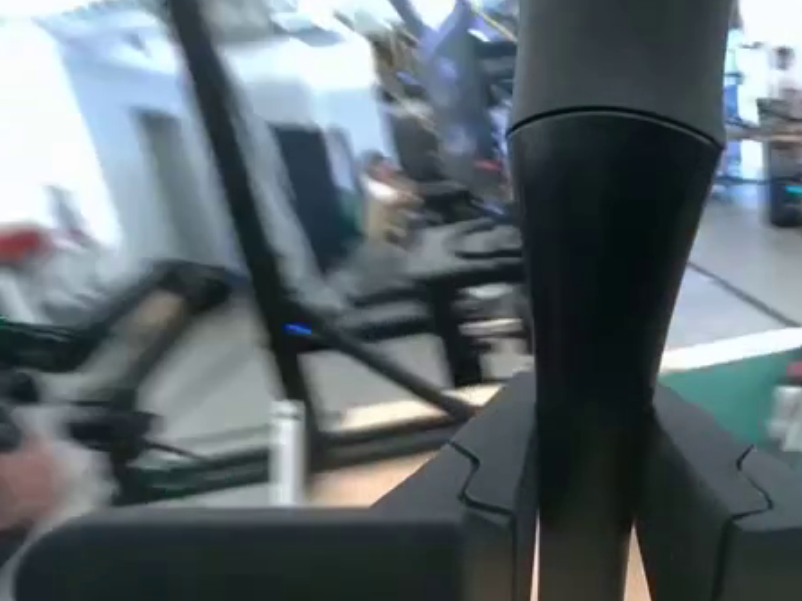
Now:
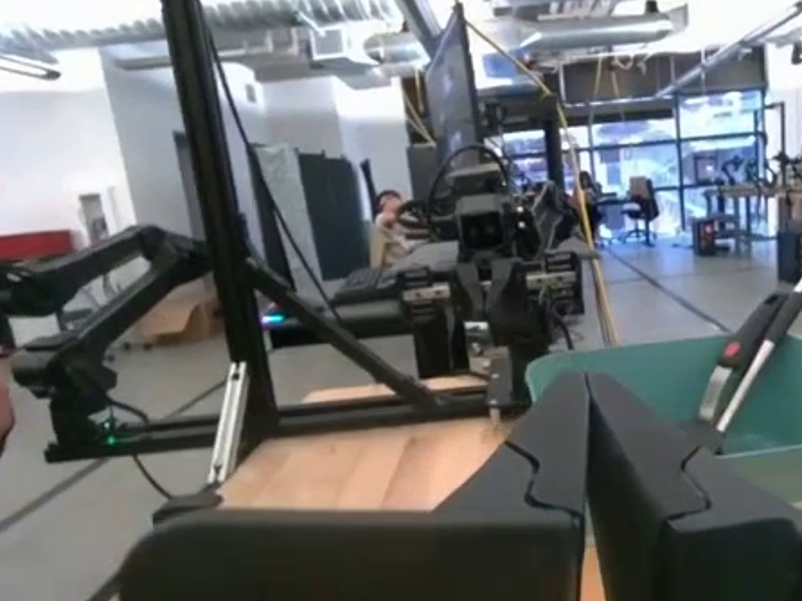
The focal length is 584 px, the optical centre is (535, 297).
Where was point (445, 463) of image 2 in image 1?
hidden
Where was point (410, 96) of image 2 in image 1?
[385, 59]
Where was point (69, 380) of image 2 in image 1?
[112, 430]
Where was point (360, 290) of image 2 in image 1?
[380, 292]
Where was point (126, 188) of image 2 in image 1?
[100, 177]
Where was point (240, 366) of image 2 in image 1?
[294, 405]
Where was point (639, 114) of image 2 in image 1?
hidden
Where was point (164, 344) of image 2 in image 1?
hidden
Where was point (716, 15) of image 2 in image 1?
out of view
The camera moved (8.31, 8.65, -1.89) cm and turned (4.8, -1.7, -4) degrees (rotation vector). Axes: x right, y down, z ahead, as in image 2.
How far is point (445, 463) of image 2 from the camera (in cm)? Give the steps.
In image 1: hidden, so can't triangulate
Estimated depth ≈ 66.1 cm
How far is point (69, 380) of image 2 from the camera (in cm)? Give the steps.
In image 1: (112, 430)
Lens distortion: small
Corrected for the turn = (112, 430) rotated by (-4.8, 1.7, 4) degrees = (120, 450)
Disparity in y = 450 − 380 = 70 px
Pixels from centre = 450 − 297 = 153 px
Depth = (focal length × move down − pixels from centre × move ahead) ÷ disparity = (584 × 8.65 − 153 × (-1.89)) ÷ 70 = (5051.6 − (-289.17)) ÷ 70 = 5340.77 ÷ 70 = 76.3 cm
